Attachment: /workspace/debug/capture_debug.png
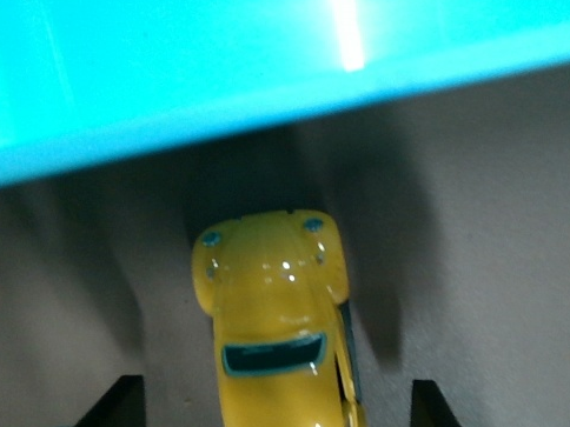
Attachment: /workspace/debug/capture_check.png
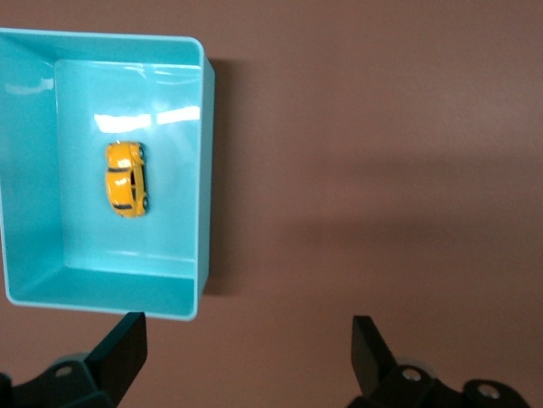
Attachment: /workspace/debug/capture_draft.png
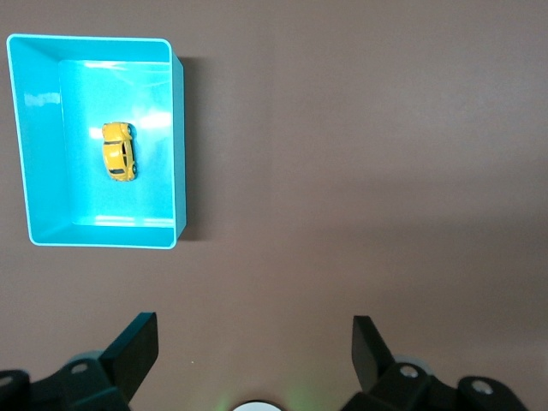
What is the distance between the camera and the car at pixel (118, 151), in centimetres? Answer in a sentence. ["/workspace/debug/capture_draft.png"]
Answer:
Measured from the camera, the car at pixel (118, 151) is 57.1 cm away.
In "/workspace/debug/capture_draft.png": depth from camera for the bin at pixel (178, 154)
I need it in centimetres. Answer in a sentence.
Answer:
The bin at pixel (178, 154) has a depth from the camera of 55.4 cm.
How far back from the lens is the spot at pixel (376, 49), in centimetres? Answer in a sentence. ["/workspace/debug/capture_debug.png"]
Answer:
The spot at pixel (376, 49) has a depth from the camera of 14.5 cm.
